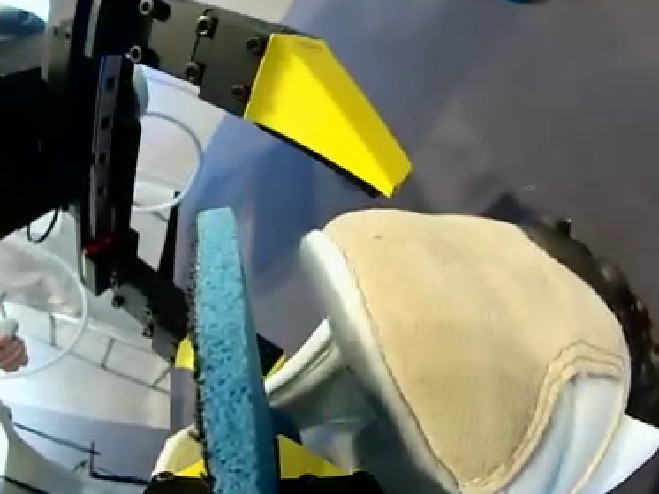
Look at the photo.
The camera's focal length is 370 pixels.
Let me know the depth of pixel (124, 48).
8.1 centimetres
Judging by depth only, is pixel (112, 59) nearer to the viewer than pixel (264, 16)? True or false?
true
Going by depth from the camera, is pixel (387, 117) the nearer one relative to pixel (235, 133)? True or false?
true
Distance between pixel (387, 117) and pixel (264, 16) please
164.0 centimetres
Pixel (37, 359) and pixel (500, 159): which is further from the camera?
pixel (37, 359)
